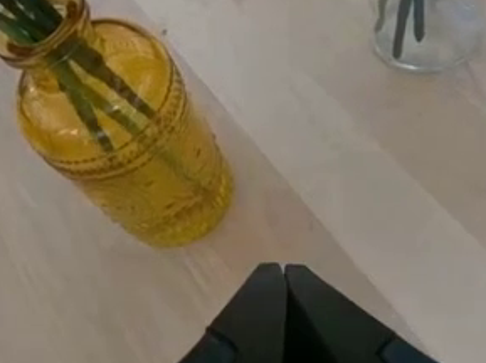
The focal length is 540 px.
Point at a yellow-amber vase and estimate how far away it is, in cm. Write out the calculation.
Pixel: (155, 177)
Opposite edges: (62, 171), (173, 61)
Size in the image = √((173 - 62)² + (171 - 61)²) = 156 px
Physical size ≈ 5.9 cm
Distance from the camera = focal length · physical size / size in the image = 540 · 5.9 / 156 = 20.4 cm
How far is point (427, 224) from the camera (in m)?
0.242
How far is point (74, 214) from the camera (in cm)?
29.4
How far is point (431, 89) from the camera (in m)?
0.272
